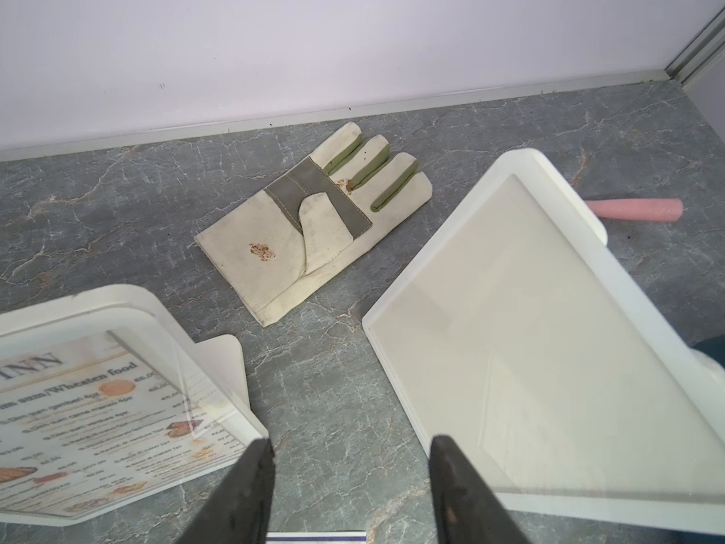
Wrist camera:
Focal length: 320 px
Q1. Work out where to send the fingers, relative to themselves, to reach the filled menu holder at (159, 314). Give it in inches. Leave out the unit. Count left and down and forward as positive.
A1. (+3.0, -0.6, +1.9)

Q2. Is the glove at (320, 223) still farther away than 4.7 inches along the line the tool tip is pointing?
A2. yes

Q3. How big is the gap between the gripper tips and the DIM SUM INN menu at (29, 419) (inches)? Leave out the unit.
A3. 6.0

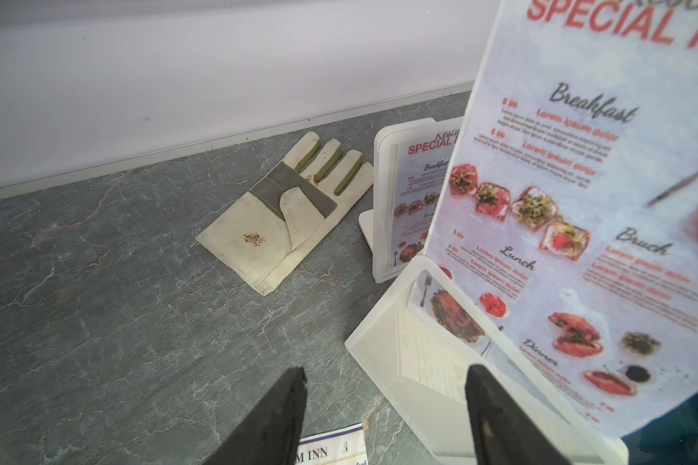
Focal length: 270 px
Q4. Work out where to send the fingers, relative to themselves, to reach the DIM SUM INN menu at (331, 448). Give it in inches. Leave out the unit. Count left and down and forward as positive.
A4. (+2.2, +9.9, +4.0)

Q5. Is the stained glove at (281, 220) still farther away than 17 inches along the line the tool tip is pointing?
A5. no

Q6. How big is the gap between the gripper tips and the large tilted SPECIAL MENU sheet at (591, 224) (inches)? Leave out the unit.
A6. 4.5

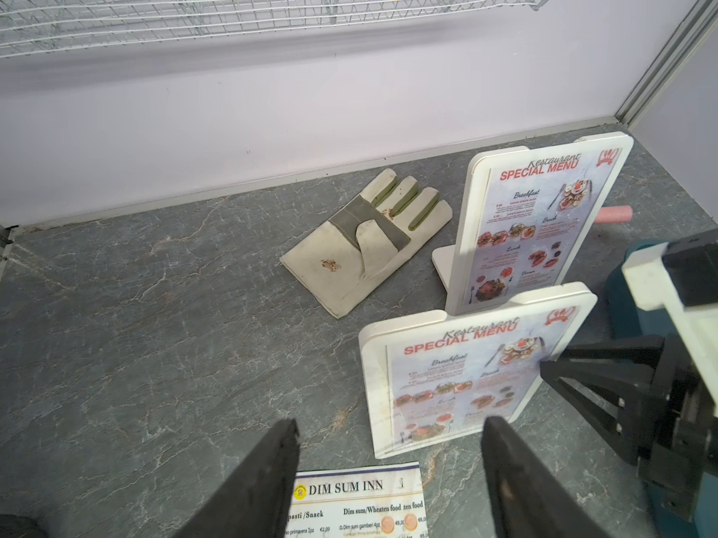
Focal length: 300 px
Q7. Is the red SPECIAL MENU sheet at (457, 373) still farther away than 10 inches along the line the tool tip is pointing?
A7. no

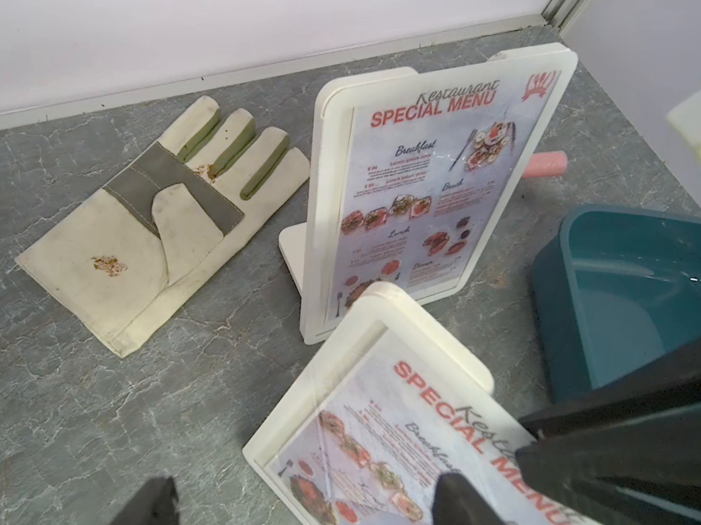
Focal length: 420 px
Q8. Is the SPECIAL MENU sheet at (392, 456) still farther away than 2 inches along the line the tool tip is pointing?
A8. yes

